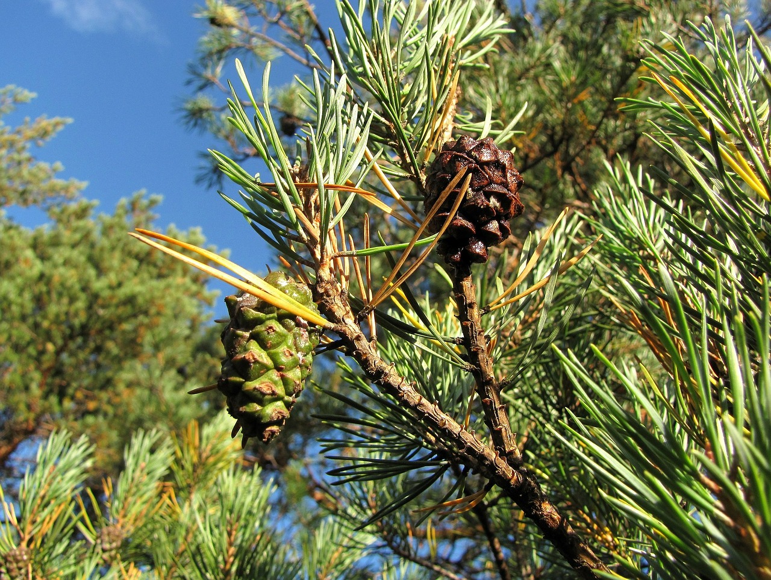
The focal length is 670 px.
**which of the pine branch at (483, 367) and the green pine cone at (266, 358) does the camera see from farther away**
The pine branch

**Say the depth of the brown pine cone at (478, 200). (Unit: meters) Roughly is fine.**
0.17 m

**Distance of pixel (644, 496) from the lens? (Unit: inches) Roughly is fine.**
5 in

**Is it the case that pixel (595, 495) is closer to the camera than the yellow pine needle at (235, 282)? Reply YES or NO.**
NO

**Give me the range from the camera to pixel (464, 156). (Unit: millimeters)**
177 mm

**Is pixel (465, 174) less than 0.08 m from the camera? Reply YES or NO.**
NO

